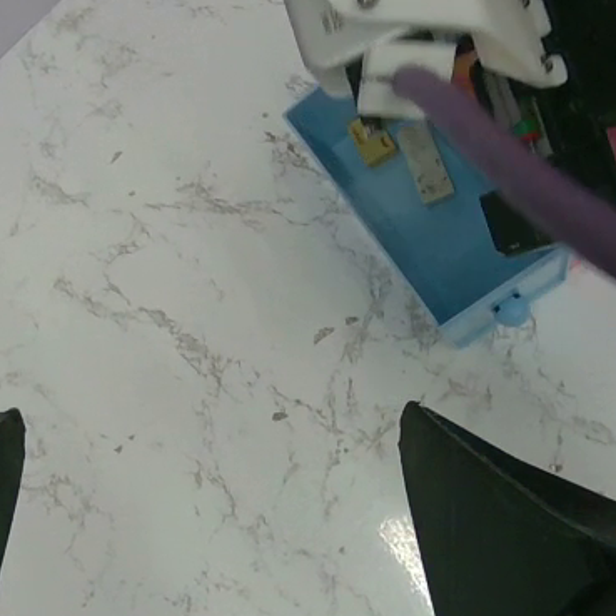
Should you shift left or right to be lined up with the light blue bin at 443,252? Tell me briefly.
Relative to my fingers, the light blue bin at 443,252 is on my right.
